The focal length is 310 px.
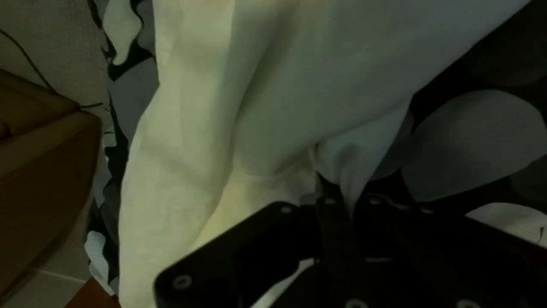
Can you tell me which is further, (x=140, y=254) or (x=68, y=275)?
(x=68, y=275)

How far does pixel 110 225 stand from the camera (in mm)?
430

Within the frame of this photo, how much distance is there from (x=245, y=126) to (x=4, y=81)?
126.5cm

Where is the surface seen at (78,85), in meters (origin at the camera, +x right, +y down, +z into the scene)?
(-0.699, -0.247, 1.113)

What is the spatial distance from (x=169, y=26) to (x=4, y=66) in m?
1.270

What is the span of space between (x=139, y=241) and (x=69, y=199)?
116.0cm

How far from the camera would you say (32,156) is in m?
0.872

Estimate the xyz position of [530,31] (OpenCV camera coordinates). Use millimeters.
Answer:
(161, -78, 198)

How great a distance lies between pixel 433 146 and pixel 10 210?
42.62 inches

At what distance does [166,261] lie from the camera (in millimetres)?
228

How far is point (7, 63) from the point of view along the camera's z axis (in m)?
1.109

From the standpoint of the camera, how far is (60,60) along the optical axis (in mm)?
1085

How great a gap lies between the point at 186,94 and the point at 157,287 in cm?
12.8

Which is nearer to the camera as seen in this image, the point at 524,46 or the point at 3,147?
the point at 524,46

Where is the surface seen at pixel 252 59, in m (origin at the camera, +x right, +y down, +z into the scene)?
(-0.011, -0.045, 0.148)

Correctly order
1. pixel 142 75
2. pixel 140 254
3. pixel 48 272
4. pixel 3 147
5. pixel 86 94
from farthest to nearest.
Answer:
pixel 48 272, pixel 86 94, pixel 3 147, pixel 142 75, pixel 140 254

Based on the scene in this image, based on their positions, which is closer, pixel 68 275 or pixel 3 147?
pixel 3 147

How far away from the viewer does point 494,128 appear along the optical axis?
22.6 cm

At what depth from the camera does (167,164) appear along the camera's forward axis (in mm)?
206

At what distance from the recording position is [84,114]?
1.108 meters

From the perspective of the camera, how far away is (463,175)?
24.3cm

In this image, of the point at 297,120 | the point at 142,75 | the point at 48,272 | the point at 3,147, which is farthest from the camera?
the point at 48,272

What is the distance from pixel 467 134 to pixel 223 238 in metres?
0.208
